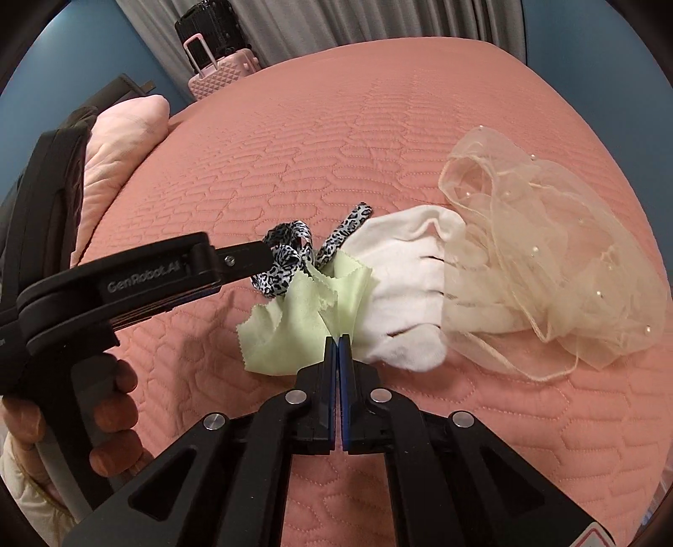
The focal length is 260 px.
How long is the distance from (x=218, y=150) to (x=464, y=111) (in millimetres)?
389

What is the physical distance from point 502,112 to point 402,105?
0.430 feet

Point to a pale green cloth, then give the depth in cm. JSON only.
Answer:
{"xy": [295, 320], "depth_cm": 13.8}

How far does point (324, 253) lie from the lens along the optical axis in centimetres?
16.1

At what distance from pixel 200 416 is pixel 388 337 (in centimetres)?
14.3

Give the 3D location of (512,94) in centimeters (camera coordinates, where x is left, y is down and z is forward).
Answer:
(-25.8, -27.7, 24.1)

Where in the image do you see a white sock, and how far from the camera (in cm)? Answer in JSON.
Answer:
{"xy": [404, 286], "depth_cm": 13.7}

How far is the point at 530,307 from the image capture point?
0.105m

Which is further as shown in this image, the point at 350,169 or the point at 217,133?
the point at 217,133

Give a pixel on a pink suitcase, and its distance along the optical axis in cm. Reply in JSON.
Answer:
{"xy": [219, 72], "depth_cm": 99.9}

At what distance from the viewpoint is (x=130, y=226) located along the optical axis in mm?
388

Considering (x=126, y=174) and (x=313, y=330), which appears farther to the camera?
(x=126, y=174)

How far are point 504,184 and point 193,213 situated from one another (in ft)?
1.094

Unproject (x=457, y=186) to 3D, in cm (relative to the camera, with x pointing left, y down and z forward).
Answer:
(-8.9, -7.1, 16.9)

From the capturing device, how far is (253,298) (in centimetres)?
18.5

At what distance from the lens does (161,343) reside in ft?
0.640

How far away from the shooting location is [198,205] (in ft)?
0.963

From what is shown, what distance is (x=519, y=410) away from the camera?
96 millimetres

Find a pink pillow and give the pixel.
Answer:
(122,147)

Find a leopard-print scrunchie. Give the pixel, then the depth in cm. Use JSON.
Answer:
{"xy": [286, 257], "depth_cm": 15.3}

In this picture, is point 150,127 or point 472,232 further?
point 150,127

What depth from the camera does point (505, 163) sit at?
0.155 meters
